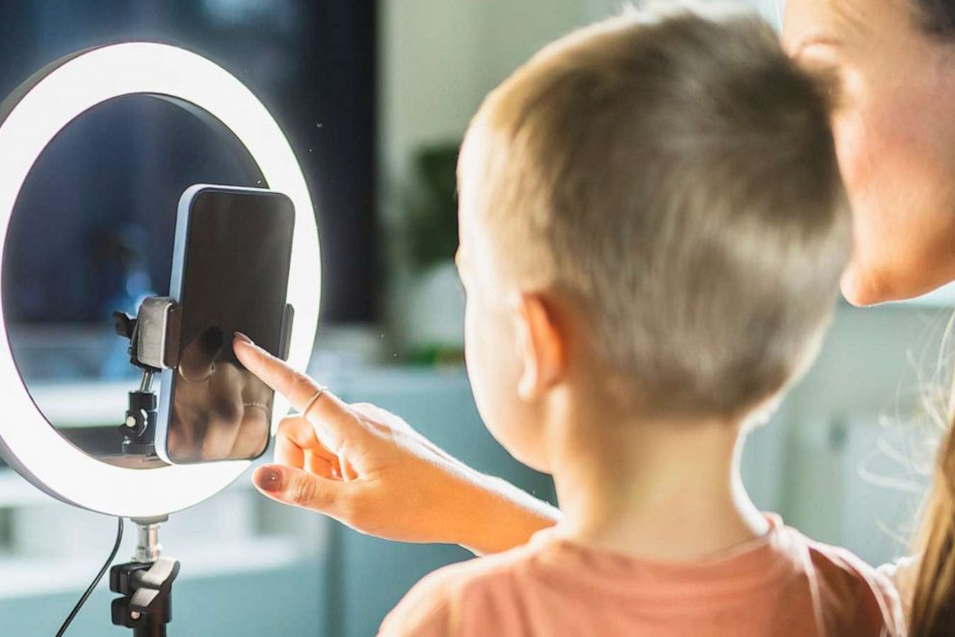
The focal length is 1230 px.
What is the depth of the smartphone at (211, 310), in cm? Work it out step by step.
Edges: (243, 187), (218, 462)
Physical size parallel to the image plane ≈ 16.6 cm
Size in pixels = √((243 - 218)² + (462 - 187)²) = 276 px
Distance = focal length × physical size / size in pixels = 1230 × 16.6 / 276 = 74.0 cm
